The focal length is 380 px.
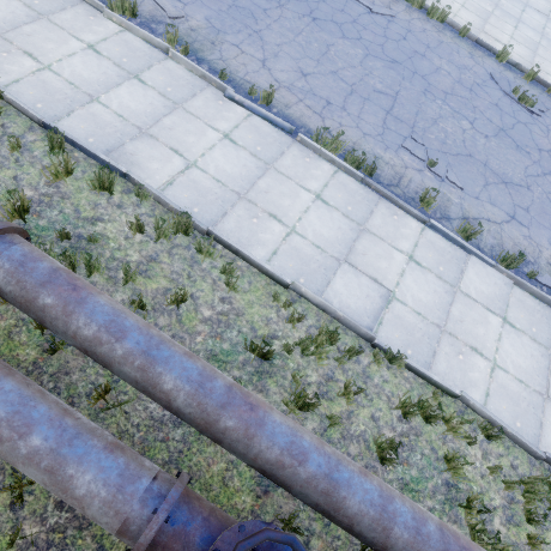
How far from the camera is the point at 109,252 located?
5.29 metres

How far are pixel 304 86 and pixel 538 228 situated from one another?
236 inches

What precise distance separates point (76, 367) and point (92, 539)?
1826 mm

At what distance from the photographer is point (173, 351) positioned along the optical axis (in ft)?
11.5

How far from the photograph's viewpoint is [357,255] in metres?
6.58

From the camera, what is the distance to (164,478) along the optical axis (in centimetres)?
301

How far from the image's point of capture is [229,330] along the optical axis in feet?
17.0

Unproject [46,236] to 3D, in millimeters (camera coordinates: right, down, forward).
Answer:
(-3073, -493, 5134)

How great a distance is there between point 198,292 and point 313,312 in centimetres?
173

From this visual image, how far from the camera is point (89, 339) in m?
3.42

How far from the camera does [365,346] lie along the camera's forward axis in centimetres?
571

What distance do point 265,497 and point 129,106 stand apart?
656 cm

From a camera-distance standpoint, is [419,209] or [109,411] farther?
[419,209]

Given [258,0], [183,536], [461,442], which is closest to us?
[183,536]

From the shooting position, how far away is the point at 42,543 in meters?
3.41

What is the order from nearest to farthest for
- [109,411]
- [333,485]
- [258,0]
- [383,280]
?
1. [333,485]
2. [109,411]
3. [383,280]
4. [258,0]

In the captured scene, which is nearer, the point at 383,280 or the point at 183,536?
the point at 183,536

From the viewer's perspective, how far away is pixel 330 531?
4.20 meters

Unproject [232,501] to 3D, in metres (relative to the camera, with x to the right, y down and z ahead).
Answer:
(-0.48, 2.56, 4.08)

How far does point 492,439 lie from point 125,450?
504 centimetres

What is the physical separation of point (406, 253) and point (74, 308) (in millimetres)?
5559

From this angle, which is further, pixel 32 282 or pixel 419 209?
pixel 419 209

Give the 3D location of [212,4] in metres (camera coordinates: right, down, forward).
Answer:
(-1.47, -6.17, 9.46)
